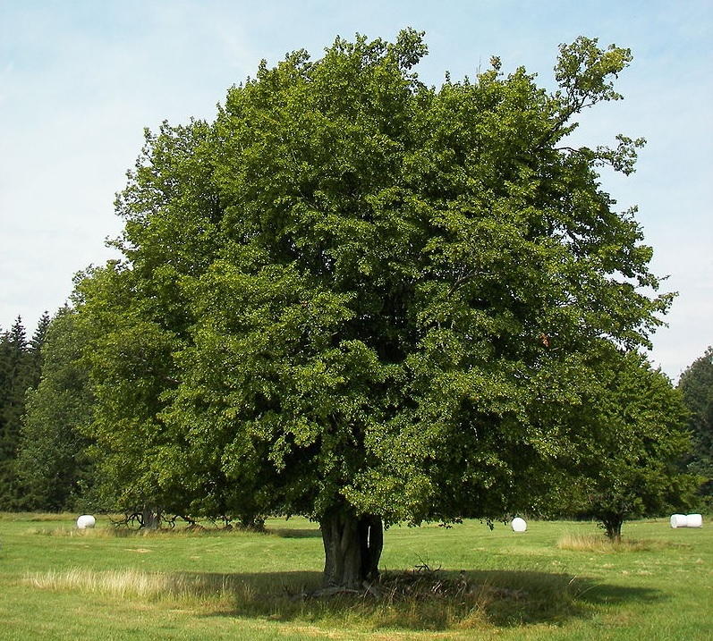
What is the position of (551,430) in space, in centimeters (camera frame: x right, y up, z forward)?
(406, -229, 1523)

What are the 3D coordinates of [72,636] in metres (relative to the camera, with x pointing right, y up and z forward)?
(-4.97, -5.55, 12.84)

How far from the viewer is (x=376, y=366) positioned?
49.6 ft

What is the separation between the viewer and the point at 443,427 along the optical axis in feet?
46.4

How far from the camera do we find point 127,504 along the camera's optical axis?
20.2 meters

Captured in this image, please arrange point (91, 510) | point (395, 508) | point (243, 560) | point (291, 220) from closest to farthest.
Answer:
point (395, 508), point (291, 220), point (243, 560), point (91, 510)

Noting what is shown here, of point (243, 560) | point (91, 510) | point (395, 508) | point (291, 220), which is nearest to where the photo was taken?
point (395, 508)

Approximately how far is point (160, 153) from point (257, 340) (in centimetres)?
875

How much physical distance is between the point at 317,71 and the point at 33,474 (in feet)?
174

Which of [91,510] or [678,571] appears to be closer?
[678,571]

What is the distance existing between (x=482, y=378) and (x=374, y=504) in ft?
10.8

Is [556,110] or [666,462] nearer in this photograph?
[556,110]

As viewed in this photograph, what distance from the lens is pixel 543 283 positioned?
15.4 meters

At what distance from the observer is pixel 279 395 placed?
1481cm

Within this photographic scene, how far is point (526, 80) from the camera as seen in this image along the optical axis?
17.2 m

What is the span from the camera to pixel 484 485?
15.1 metres

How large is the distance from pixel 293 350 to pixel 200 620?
248 inches

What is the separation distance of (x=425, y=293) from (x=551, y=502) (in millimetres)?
5934

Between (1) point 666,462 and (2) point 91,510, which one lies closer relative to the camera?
(1) point 666,462

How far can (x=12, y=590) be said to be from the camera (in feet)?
67.8

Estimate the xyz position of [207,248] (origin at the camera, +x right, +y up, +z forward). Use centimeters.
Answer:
(-367, 178, 1800)

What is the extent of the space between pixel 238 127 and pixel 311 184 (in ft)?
9.89

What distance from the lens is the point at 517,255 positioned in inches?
599
